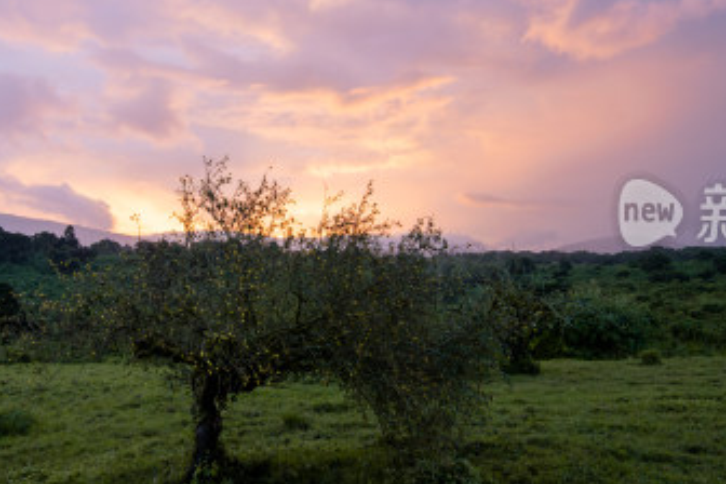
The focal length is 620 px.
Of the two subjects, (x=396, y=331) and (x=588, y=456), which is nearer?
(x=396, y=331)

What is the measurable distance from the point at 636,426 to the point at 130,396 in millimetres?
16935

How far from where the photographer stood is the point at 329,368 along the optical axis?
12.1 metres

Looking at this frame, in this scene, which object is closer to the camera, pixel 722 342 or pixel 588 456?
pixel 588 456

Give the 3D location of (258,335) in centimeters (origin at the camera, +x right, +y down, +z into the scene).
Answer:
(-213, 180, 1159)

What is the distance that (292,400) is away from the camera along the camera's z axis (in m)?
22.6

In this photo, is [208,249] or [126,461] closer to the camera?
[208,249]

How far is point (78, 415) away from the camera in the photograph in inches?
794

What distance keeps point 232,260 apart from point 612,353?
31.3 metres

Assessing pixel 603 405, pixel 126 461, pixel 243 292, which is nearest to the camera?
pixel 243 292

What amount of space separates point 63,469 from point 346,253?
30.1ft

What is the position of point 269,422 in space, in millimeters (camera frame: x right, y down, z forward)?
(-3191, 5636, 19265)

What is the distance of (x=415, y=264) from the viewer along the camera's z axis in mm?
12447

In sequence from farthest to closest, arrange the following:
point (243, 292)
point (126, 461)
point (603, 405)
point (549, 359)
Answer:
point (549, 359)
point (603, 405)
point (126, 461)
point (243, 292)

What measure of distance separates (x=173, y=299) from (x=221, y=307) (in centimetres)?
96

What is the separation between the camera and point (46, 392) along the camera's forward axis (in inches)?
944

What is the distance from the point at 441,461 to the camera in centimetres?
1306

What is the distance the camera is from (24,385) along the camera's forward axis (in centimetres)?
2537

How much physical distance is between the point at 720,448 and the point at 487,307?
7.83 m

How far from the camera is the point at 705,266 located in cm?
8095

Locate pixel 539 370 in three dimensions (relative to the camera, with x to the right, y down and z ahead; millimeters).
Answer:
(7061, 5692, 29970)

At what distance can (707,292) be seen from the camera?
198 ft

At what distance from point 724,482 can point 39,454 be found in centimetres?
1594
